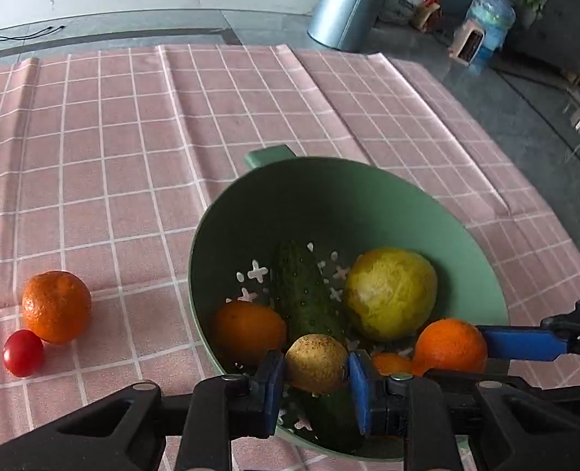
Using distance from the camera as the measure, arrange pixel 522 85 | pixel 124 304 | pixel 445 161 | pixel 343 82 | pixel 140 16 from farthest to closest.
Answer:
pixel 522 85, pixel 140 16, pixel 343 82, pixel 445 161, pixel 124 304

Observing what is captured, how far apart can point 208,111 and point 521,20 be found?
8.557 ft

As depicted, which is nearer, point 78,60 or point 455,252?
point 455,252

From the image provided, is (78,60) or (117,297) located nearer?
(117,297)

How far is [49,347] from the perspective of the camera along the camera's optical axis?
22.0cm

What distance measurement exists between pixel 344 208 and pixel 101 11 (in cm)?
152.9

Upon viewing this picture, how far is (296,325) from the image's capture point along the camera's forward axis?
0.777ft

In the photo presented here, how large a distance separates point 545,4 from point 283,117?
2.60 meters

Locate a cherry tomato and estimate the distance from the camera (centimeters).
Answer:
[23, 352], 19.5 centimeters

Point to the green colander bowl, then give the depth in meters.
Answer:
(374, 189), 0.285 meters

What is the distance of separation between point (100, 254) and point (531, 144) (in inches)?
72.61

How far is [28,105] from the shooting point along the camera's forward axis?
34.4cm

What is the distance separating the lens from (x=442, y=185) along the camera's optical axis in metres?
0.43

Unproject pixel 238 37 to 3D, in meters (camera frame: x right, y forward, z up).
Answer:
(-0.198, 1.383, 0.734)

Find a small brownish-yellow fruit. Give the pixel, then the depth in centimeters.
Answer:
[316,363], 14.3 centimeters

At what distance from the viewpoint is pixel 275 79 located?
474 millimetres

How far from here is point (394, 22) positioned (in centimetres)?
195.2

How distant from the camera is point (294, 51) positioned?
0.53 meters

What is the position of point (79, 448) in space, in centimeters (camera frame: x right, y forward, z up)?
(-4.0, 6.1, -3.8)

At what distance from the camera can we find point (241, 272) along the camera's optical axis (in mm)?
282
